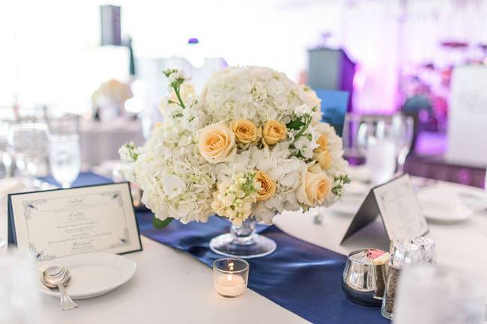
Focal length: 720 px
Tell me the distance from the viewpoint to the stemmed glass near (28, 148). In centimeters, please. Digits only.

158.5

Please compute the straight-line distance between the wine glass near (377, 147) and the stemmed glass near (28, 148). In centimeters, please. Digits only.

78.5

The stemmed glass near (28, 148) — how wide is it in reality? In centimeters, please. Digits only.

8.4

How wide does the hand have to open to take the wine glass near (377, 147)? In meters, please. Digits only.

0.088

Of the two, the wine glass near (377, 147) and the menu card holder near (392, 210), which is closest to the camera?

menu card holder

